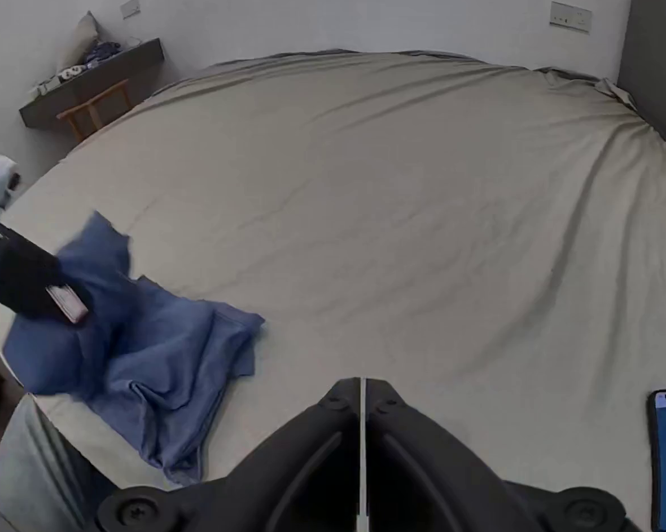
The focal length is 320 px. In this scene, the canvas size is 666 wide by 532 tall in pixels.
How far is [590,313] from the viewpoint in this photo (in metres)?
0.277

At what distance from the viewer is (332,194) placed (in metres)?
0.470

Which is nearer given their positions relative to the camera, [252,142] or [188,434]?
[188,434]

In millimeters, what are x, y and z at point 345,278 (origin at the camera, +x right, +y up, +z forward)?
(14, -14, 360)

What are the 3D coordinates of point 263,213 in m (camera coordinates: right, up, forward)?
(-0.103, 0.075, 0.460)

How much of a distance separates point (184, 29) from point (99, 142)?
904mm

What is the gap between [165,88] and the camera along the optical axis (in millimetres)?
1218

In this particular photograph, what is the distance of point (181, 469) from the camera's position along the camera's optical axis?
23.2 centimetres

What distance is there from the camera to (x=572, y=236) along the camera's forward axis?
0.353 m

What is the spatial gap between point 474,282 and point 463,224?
9.8cm

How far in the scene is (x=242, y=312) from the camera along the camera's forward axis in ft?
1.104

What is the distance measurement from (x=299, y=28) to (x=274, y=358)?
4.668ft

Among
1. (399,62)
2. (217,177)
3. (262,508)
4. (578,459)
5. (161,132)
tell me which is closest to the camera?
(262,508)

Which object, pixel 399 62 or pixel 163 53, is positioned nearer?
pixel 399 62

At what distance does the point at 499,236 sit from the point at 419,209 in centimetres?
11.5

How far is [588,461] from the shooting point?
18.4cm

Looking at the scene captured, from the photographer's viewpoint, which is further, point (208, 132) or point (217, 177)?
point (208, 132)

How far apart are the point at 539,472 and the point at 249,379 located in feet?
0.894

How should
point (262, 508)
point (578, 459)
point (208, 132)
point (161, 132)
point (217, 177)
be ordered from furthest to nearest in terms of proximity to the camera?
point (161, 132) → point (208, 132) → point (217, 177) → point (578, 459) → point (262, 508)

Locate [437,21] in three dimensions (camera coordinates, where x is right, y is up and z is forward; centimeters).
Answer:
(39.1, 96.2, 96.8)

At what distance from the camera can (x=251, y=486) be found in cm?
5.7

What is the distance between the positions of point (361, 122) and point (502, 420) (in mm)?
610

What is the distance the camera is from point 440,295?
32.8 cm
